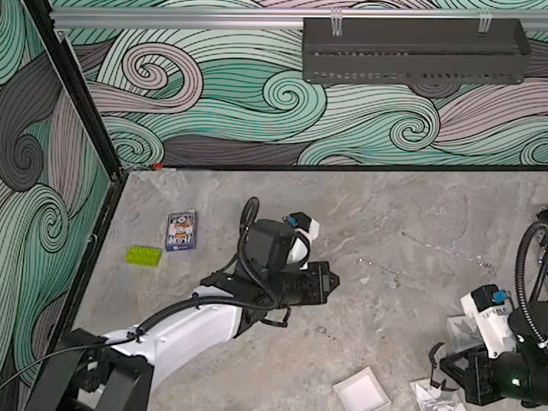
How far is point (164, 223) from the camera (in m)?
1.12
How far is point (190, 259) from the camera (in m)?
1.07
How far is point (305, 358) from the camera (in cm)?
93.1
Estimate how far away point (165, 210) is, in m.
1.16
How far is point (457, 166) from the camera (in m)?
1.27
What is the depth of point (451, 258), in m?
1.08
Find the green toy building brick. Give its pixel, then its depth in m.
(135, 256), 1.054 m
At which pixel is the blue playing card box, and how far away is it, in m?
(181, 225), 1.105 m
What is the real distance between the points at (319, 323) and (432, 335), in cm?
21.2
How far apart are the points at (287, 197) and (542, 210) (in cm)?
55.8
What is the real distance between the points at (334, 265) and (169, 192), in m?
0.43
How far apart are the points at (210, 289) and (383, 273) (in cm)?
47.4
